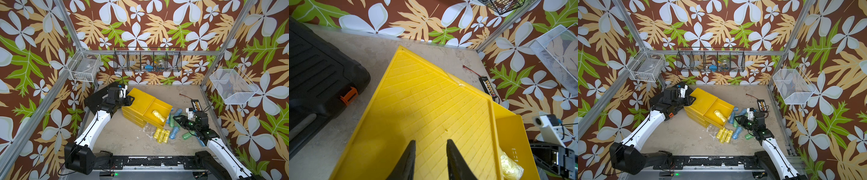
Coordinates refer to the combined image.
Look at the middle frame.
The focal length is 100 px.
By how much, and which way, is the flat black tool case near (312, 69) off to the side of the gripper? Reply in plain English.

The side-to-side move that centers the gripper on the flat black tool case near (312, 69) is 24.5 centimetres left.

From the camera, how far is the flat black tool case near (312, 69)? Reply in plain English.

In this image, the depth of the flat black tool case near (312, 69) is roughly 20.6 centimetres.

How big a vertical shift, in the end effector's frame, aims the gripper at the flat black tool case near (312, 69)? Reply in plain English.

From the hand camera's perspective, the flat black tool case near (312, 69) is offset from the gripper centerline by 2.7 centimetres up.

